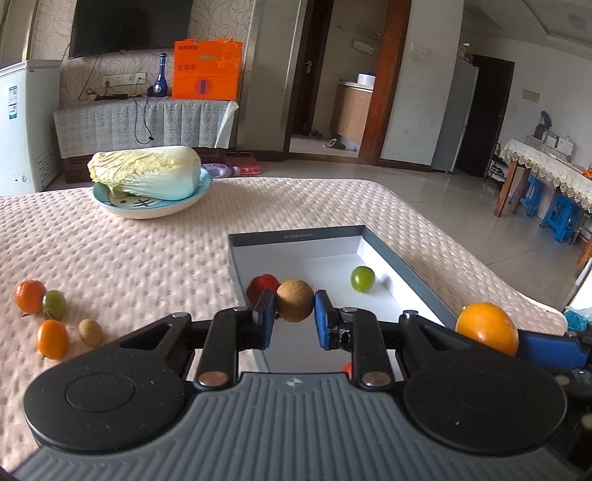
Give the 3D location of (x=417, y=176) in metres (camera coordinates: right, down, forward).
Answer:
(1.303, -0.590, 2.714)

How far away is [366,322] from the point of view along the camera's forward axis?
92 millimetres

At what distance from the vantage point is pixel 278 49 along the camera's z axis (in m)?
1.741

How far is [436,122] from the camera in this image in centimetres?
260.6

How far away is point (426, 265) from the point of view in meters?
0.358

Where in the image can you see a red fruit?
(261, 286)

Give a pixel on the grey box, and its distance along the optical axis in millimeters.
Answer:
(296, 235), 311 millimeters

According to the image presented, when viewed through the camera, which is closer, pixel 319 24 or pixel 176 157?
pixel 176 157

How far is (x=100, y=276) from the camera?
245mm

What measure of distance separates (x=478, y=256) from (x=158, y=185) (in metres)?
1.745

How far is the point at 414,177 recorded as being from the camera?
2.630 metres

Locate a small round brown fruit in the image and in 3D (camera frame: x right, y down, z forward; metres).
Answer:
(295, 300), at (0.000, 0.033, 0.131)

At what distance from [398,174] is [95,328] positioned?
2817 millimetres

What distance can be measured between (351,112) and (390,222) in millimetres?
2963

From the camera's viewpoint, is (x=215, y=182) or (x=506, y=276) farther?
(x=506, y=276)

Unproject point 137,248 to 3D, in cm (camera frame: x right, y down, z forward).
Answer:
(-19.2, 2.0, 29.9)

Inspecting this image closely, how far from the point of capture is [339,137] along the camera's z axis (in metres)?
3.332

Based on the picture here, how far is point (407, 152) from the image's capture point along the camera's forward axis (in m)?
2.707

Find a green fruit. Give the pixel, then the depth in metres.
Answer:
(362, 279), 0.280 metres

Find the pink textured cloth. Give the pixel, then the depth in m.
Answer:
(129,252), 0.290 m

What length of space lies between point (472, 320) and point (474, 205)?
9.097ft

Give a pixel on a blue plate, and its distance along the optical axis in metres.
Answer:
(155, 209), 0.329 metres

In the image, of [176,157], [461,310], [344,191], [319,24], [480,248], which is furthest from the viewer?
[319,24]
